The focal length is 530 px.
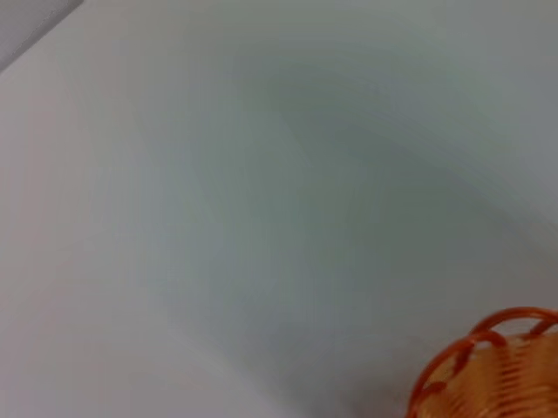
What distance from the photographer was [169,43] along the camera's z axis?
29.5 cm

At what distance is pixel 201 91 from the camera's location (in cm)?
28.0

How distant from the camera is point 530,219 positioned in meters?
0.241

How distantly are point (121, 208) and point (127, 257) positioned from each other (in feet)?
0.084

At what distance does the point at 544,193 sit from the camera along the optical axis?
24.5 centimetres

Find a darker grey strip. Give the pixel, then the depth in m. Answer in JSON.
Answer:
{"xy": [30, 22], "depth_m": 0.289}

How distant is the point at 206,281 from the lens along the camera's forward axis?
238 mm

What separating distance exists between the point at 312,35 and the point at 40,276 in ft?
0.608

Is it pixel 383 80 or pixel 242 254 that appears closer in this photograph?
pixel 242 254

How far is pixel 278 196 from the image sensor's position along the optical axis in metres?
0.253

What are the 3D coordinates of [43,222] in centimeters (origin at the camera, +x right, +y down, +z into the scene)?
(-10.9, 0.5, 25.5)

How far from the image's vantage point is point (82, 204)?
258mm

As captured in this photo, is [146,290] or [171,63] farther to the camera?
[171,63]

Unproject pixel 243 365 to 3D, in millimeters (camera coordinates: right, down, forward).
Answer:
(-12, 64, 222)

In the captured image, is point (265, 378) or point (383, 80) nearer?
point (265, 378)

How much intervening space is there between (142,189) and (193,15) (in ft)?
0.362

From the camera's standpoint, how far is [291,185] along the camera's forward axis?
25.5 centimetres

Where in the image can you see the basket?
(492, 374)

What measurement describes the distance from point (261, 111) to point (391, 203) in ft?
0.267
